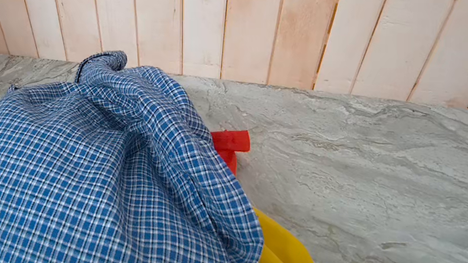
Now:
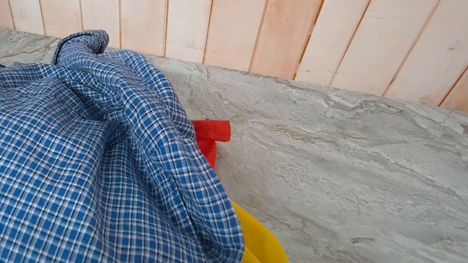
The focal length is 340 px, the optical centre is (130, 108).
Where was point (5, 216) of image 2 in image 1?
[36, 213]
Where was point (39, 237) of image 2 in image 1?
[67, 232]
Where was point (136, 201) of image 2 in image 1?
[156, 201]
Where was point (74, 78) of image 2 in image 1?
[95, 94]
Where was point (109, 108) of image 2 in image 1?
[129, 121]
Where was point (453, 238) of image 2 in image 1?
out of view
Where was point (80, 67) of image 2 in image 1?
[100, 82]
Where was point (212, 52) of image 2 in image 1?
[228, 67]
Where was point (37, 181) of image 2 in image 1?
[64, 182]
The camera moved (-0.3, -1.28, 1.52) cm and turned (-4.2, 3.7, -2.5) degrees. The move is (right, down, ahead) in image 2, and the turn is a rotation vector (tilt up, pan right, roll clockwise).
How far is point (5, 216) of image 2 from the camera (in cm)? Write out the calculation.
Match in image 1: (36, 213)
Lens distortion: small, but non-square pixels can throw off triangulation
Depth ≈ 17.2 cm
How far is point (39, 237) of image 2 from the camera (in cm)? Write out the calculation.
Match in image 1: (67, 232)
Lens distortion: small, but non-square pixels can throw off triangulation
Depth ≈ 16.7 cm
